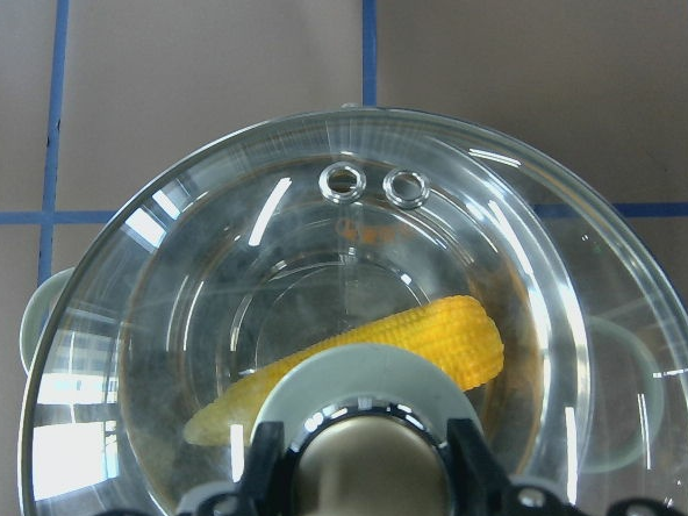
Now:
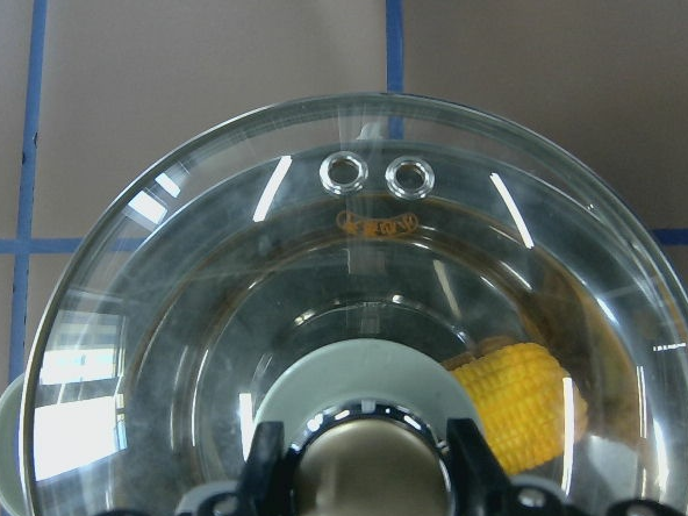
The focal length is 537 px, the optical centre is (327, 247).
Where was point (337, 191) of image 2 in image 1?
moved
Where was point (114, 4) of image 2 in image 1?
[127, 8]
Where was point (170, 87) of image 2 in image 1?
[175, 81]
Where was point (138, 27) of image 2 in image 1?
[148, 28]
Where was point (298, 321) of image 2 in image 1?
[279, 269]
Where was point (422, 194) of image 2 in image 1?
moved
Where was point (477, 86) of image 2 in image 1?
[439, 80]
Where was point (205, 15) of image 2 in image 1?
[205, 18]
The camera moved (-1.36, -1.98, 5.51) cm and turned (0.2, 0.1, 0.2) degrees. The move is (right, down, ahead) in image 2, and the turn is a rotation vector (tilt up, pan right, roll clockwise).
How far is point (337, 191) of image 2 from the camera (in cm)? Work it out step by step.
Match in image 1: it moved, so can't triangulate
Depth by eye ≈ 21.5 cm
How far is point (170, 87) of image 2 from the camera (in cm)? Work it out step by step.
Match in image 1: (175, 81)
Lens distortion: small
Without the rotation = (175, 81) rotated by (-0.2, -0.1, -0.2) degrees = (174, 84)
Shift in x = 174 − 170 = 4 px, too small to triangulate
Depth by eye ≈ 35.5 cm
